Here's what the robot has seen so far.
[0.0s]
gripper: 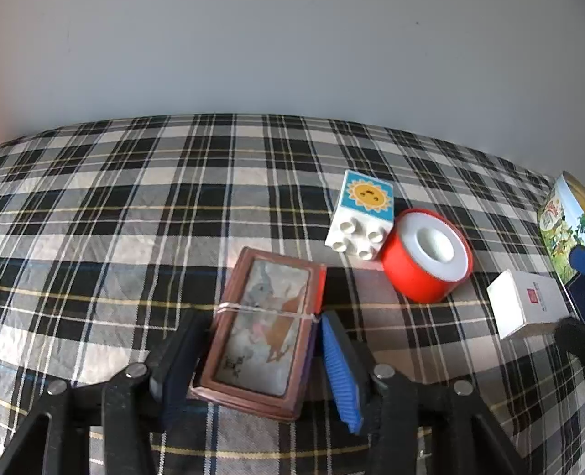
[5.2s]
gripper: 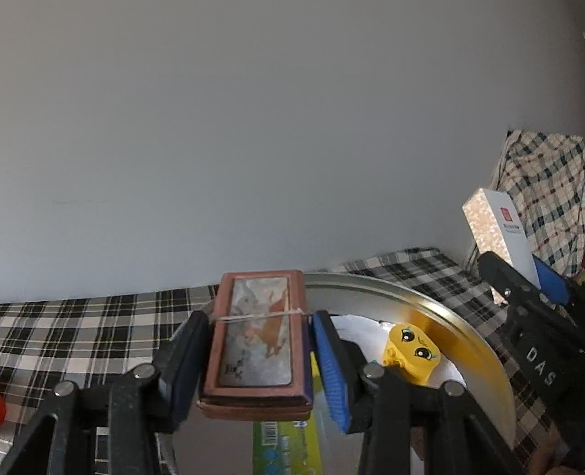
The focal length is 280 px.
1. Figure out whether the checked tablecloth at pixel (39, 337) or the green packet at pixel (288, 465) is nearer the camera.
The green packet
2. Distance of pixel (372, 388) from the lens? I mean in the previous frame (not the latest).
0.072 m
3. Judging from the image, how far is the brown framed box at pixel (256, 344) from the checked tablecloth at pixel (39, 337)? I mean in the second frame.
0.301 m
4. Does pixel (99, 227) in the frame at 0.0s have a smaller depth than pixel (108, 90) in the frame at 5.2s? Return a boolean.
True
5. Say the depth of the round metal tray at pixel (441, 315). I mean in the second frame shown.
0.237 m
